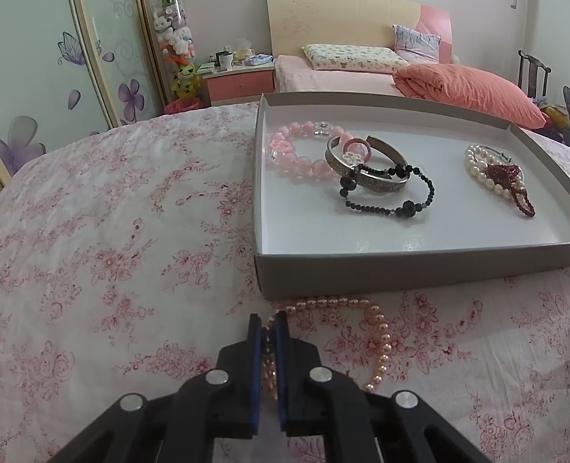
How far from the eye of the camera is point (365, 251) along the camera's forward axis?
15.6cm

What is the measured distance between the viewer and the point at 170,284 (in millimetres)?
144

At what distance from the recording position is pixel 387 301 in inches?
5.24

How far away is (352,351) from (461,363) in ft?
0.196

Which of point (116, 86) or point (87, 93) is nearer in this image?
point (87, 93)

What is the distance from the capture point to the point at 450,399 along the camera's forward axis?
0.309ft

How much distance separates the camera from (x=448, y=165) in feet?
0.725

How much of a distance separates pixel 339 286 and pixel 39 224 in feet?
0.908

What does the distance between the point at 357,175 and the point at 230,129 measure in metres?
0.158

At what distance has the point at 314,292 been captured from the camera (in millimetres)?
131

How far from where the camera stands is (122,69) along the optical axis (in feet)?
4.026

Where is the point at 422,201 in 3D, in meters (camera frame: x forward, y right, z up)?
(0.185, 0.101, 0.024)

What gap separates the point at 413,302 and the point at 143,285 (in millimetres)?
152

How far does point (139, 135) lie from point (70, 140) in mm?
968

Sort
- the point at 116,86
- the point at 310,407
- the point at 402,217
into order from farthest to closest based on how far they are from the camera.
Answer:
the point at 116,86, the point at 402,217, the point at 310,407

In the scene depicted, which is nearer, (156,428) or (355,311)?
(156,428)

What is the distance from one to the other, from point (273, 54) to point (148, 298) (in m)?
2.094

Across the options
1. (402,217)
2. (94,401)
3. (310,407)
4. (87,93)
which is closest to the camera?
(310,407)

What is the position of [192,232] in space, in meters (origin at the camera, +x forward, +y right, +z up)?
(0.172, -0.059, 0.000)

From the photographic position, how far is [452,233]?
0.164m

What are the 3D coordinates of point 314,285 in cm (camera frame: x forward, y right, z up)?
(12.5, 1.4, -2.5)

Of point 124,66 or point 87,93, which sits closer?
point 87,93

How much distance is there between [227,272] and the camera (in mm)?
149
